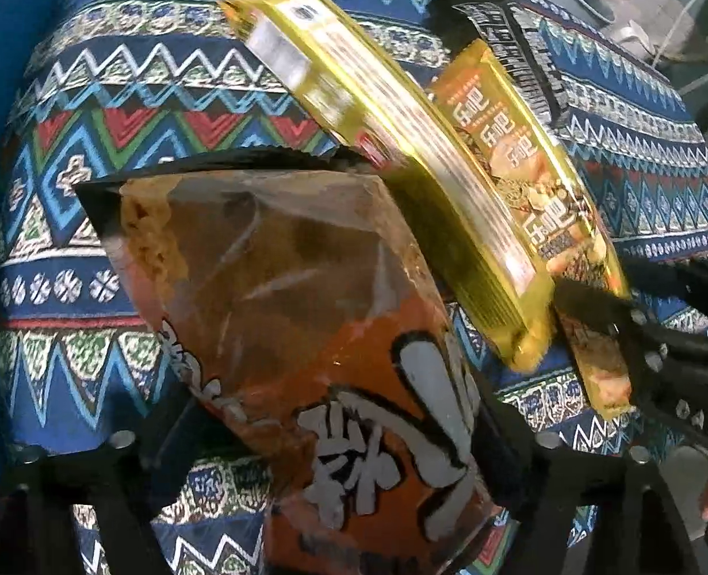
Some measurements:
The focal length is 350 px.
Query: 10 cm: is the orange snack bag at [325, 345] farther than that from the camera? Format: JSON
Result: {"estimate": false}
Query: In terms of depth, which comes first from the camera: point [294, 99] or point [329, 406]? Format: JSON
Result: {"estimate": "point [329, 406]"}
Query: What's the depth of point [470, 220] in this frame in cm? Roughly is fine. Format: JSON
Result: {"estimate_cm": 13}
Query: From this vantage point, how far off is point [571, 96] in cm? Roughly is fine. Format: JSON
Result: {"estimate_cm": 20}
